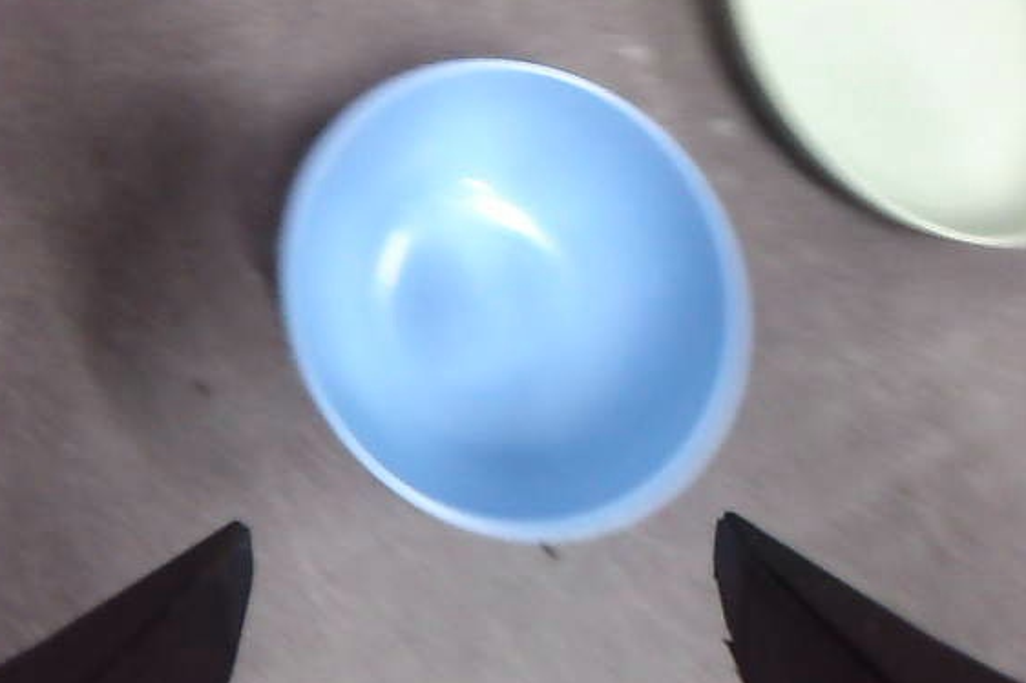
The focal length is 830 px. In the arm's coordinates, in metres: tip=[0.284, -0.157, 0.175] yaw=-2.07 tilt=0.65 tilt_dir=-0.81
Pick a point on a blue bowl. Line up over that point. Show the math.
Blue bowl: at (512, 294)
Going straight down, the gripper lands at: (386, 551)
Gap right in the image ≈ 0.040 m
Gap up in the image ≈ 0.086 m
Image right, in the arm's axes = (cos(yaw), sin(yaw)) = (cos(-2.07), sin(-2.07)) = (-0.479, -0.878)
Image up, in the arm's axes = (-sin(yaw), cos(yaw)) = (0.878, -0.479)
Move = gap right × image right + gap up × image up = 0.040 × (-0.479, -0.878) + 0.086 × (0.878, -0.479) = (0.056, -0.076) m
Target = tip + move = (0.284, -0.157) + (0.056, -0.076) = (0.340, -0.233) m
Distance to move = √(0.056² + (-0.076)²) = 0.094 m
Lined up already (within 0.02 m)? 0.094 ≥ 0.02, so no
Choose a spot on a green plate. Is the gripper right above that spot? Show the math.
Green plate: at (913, 52)
Going straight down, the gripper lands at: (386, 551)
Gap right in the image ≈ 0.218 m
Gap up in the image ≈ 0.204 m
Image right, in the arm's axes = (cos(yaw), sin(yaw)) = (cos(-2.07), sin(-2.07)) = (-0.479, -0.878)
Image up, in the arm's axes = (-sin(yaw), cos(yaw)) = (0.878, -0.479)
Move = gap right × image right + gap up × image up = 0.218 × (-0.479, -0.878) + 0.204 × (0.878, -0.479) = (0.075, -0.289) m
Target = tip + move = (0.284, -0.157) + (0.075, -0.289) = (0.359, -0.446) m
Distance to move = √(0.075² + (-0.289)²) = 0.299 m
Lined up (within 0.02 m)? 0.299 ≥ 0.02, so no
